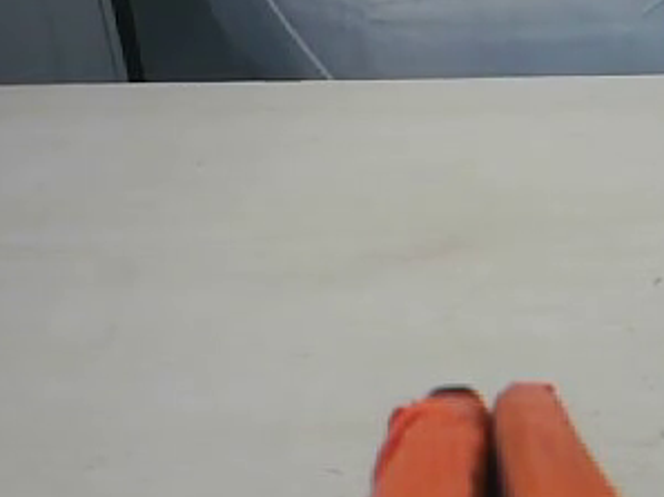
Along the viewing direction, how far away is pixel (1, 228)? Round it. -> Looks like 58 centimeters.
Distance of pixel (34, 14) from the lens? Round it. -> Its depth is about 115 centimeters.
depth of pixel (268, 304)
Round it. -> Roughly 50 centimeters from the viewpoint.
Now find how far pixel (1, 228) is from pixel (649, 339). Round it. -> Around 33 centimeters, point to point.
I want to know how far pixel (609, 105) is from pixel (34, 14). Round it. -> Straight line: 71 centimeters.
Quick one: pixel (575, 201) nearer the lens than pixel (649, 339)? -> No.
Given 42 centimeters, is pixel (598, 23) nearer the camera than that? -> No.
How far would I have to move to get from pixel (575, 201) to pixel (268, 304) in a straight line? Round it. -> The distance is about 17 centimeters.
